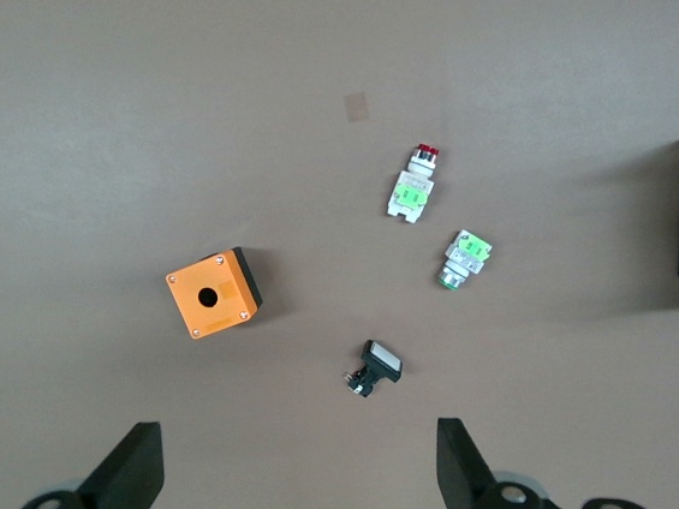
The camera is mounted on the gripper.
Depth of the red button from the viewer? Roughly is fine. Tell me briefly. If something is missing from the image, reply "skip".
About 20 inches from the camera.
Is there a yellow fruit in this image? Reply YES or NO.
NO
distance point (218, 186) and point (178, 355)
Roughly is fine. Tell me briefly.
Looks like 9 inches.
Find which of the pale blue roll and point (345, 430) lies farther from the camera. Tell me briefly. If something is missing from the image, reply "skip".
skip
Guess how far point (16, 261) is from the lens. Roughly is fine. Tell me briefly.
Around 22 inches.
